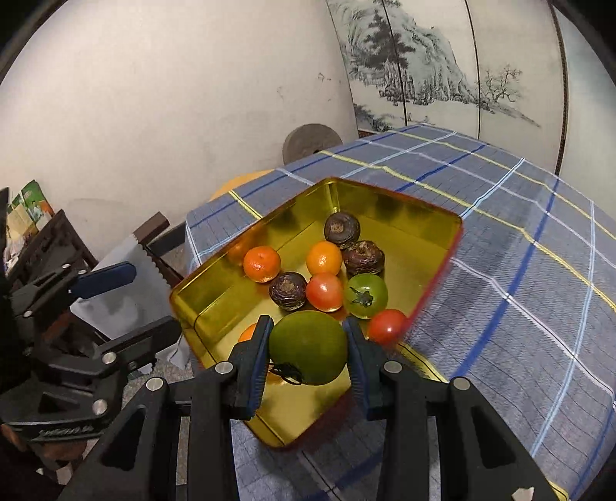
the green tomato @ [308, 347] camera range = 10 cm.
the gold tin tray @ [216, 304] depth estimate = 24 cm.
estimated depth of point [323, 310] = 19 cm.
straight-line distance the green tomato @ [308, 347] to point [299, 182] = 35 cm.
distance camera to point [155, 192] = 128 cm.
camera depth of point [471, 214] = 25 cm.
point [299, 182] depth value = 40 cm.
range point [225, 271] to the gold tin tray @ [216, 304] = 4 cm.
